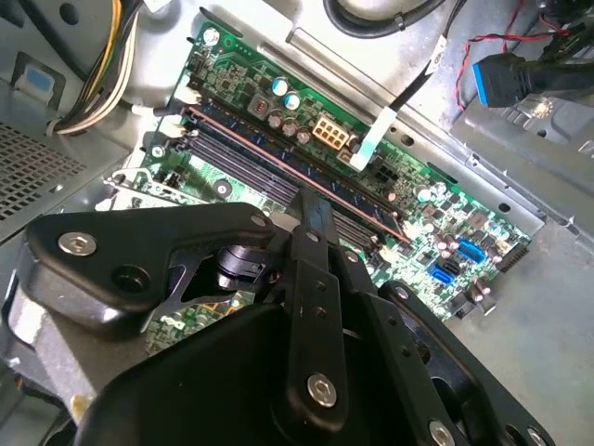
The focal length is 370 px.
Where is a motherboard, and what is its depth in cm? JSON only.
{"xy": [261, 137], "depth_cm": 19.5}
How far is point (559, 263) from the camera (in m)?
0.225
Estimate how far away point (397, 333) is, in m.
0.087
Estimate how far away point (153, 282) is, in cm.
7.1
